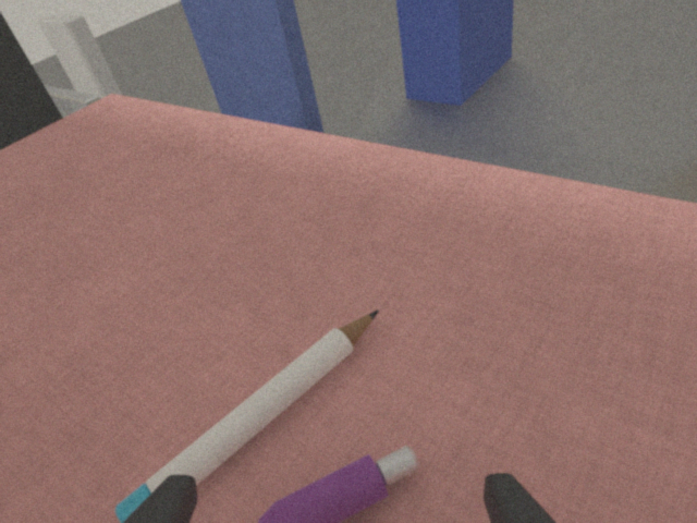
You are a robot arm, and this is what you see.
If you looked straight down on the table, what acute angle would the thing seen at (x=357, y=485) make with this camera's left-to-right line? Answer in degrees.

23

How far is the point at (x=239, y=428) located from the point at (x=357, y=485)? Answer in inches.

2.1

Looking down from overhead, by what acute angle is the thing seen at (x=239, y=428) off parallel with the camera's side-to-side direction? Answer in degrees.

43

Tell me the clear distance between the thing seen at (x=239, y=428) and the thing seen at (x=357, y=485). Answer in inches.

1.1

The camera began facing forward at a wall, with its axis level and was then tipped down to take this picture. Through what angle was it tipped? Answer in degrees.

40

